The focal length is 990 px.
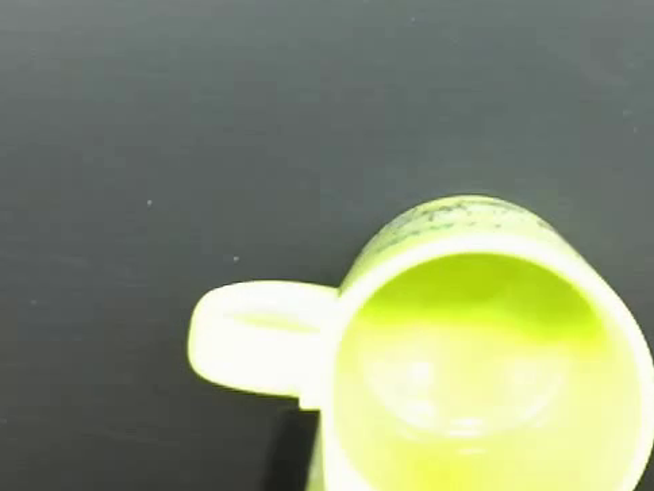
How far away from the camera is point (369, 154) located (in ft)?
1.051

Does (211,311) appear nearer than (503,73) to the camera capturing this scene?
Yes

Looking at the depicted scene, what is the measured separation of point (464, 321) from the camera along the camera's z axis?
1.035 feet

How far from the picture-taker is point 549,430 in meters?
0.286

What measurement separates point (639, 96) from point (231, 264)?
0.141 m

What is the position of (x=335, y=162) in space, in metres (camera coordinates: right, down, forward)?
(0.003, -0.026, 0.322)

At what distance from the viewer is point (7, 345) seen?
0.344 meters

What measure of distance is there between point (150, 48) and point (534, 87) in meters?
0.120

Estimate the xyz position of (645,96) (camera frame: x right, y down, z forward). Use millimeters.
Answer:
(100, -46, 308)

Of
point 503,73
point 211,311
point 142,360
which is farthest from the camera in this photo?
point 142,360

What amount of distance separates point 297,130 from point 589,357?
11.7 cm

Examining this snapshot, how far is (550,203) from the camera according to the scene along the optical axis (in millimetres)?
317

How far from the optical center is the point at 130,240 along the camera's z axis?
13.12 inches

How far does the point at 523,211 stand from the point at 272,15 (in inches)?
3.88

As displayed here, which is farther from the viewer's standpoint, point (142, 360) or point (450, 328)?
point (142, 360)

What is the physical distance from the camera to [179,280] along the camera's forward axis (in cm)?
33.4

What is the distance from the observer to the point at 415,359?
31.8cm

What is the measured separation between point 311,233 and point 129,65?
77 mm

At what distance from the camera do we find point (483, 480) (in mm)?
272

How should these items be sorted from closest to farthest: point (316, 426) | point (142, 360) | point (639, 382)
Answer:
point (316, 426) < point (639, 382) < point (142, 360)

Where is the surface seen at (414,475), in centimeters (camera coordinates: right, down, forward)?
(2.4, 6.3, 26.7)

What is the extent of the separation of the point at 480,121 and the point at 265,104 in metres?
0.068

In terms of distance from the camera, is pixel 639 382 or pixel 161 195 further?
pixel 161 195
